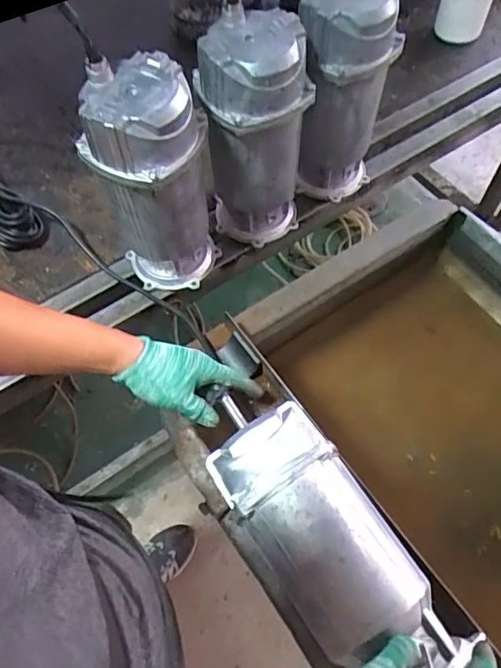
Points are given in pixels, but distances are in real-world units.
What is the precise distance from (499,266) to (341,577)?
55.6 centimetres

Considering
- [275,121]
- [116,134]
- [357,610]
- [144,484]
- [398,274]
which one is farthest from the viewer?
[144,484]

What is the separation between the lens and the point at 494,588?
0.727 m

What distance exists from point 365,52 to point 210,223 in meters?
0.319

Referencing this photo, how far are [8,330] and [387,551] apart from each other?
42.4cm

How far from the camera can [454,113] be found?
961mm

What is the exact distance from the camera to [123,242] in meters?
0.806

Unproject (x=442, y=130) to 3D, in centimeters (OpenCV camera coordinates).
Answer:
(35.2, -37.4, 96.2)

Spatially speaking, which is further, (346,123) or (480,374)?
(480,374)

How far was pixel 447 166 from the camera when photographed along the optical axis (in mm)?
2030

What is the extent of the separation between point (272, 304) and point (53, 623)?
49.7 centimetres

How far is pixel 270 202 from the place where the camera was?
0.711m

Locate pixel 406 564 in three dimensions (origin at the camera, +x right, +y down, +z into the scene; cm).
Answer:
(15.1, 22.3, 50.7)

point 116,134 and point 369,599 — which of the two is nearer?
point 369,599

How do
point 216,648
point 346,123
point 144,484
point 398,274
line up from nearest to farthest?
point 346,123
point 398,274
point 216,648
point 144,484

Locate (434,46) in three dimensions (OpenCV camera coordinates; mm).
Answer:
(392, -613, 1116)

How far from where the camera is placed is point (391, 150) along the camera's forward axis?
944mm

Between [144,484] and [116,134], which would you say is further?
[144,484]

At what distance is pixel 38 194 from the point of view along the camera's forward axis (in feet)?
2.964

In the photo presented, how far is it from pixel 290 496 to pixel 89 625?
223 millimetres

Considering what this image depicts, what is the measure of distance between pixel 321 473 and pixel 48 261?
1.834 ft

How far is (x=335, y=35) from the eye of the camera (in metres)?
0.660

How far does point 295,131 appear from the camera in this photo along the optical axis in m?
0.698
